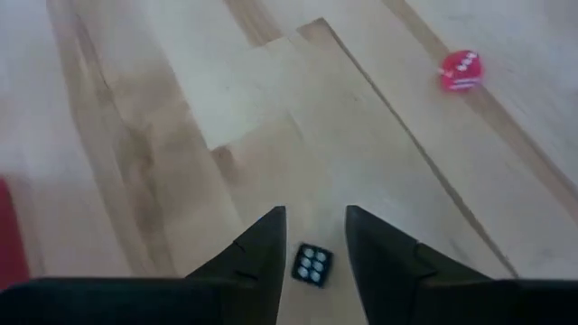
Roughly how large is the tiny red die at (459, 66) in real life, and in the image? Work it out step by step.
Physical span ≈ 1.7 cm
Edge pixels: (457, 52), (463, 89)
Apparent span = √((463 − 457)² + (89 − 52)²) = 37 px
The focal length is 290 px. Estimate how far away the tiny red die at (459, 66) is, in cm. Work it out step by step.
Depth = focal length × physical span / apparent span = 290 × 1.7 / 37 = 13.3 cm
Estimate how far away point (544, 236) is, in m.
0.115
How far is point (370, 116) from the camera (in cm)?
13.9
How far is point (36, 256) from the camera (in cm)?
13.1
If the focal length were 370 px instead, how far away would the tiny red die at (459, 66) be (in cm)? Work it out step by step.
Depth = focal length × physical span / apparent span = 370 × 1.7 / 37 = 17.0 cm
